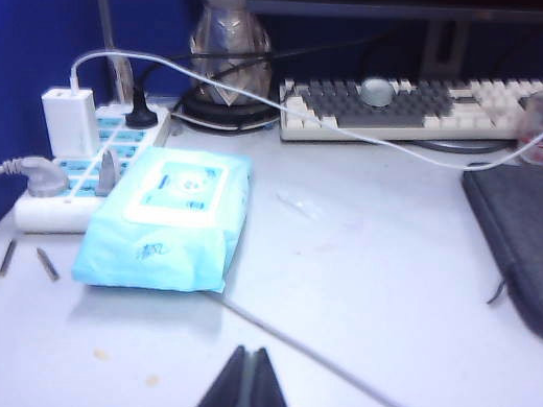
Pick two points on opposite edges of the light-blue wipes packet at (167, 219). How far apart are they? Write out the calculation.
True span ≈ 11.9 cm
Opposite edges: (94, 212), (242, 227)
Span in pixels = sqrt((242 - 94)^2 + (227 - 212)^2) = 149 px
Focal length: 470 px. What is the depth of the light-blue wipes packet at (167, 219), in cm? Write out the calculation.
Distance = focal length * true span / span in pixels = 470 * 11.9 / 149 = 37.5 cm
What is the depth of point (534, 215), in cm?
47.5
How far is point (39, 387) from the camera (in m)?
0.30
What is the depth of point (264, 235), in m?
0.46
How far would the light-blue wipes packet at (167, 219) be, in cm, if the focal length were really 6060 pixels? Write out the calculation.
Distance = focal length * true span / span in pixels = 6060 * 11.9 / 149 = 484.0 cm
